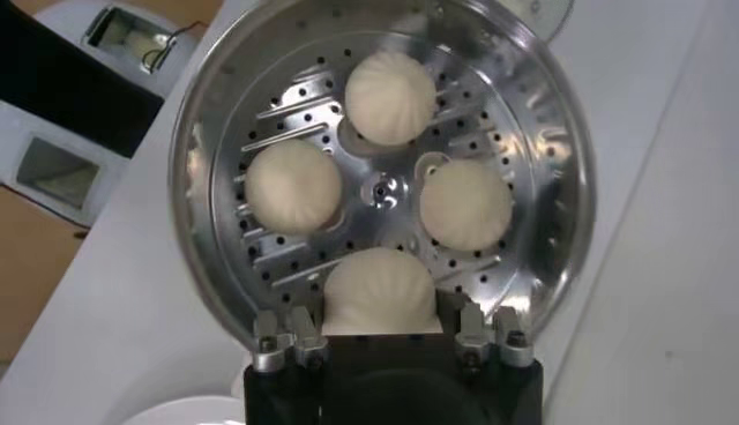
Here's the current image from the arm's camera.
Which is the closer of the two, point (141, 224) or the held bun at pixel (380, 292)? held bun at pixel (380, 292)
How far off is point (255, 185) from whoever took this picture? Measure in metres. 0.286
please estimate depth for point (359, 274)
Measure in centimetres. 24.0
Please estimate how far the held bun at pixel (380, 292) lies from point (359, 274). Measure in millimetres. 17
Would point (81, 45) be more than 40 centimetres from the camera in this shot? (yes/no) Yes.
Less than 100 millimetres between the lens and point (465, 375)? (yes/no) No.
